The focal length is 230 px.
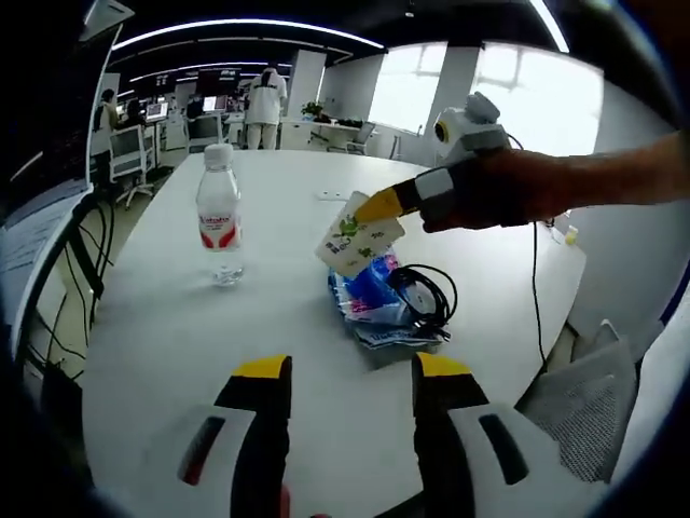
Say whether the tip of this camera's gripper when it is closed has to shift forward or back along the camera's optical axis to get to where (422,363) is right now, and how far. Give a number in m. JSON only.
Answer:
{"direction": "back", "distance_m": 0.026}

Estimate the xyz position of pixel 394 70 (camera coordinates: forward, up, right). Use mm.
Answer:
(3246, 3608, 816)

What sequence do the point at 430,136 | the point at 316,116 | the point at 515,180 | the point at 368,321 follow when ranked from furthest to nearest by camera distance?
the point at 316,116, the point at 430,136, the point at 368,321, the point at 515,180

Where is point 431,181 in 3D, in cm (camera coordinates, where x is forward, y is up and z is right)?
(17.8, 6.4, 6.8)

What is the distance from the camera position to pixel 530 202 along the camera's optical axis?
0.538 feet

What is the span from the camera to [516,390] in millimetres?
210

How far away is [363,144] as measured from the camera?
9.825 feet

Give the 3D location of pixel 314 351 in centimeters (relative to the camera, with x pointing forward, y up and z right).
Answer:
(22.9, -10.1, -4.1)

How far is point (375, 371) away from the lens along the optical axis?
222mm

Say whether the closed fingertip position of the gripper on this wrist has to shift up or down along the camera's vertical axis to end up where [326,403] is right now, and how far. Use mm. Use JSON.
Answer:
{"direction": "down", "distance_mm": 88}

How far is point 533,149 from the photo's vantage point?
1683 millimetres

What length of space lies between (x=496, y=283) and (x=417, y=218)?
269 mm

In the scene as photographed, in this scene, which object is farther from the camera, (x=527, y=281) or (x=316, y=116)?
(x=316, y=116)

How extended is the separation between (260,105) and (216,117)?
560mm

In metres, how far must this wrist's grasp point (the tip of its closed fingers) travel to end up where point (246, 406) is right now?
0.072

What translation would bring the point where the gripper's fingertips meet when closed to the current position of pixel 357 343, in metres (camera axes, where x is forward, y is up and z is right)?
(0.124, -0.049, 0.009)

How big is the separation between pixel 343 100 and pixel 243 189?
18.652ft

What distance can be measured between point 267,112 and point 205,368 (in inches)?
110.63

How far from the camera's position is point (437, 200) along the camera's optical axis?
19.1 centimetres

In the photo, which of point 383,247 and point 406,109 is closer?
point 383,247

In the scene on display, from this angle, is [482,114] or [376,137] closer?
[482,114]

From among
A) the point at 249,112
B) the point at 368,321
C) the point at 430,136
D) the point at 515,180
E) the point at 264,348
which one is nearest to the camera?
the point at 515,180

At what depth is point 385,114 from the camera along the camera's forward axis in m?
3.724

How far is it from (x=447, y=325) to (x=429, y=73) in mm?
4014

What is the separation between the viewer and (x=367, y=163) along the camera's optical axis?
102.4 centimetres

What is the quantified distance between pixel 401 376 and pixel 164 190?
0.703 metres

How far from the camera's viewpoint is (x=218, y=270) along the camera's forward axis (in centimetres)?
24.9
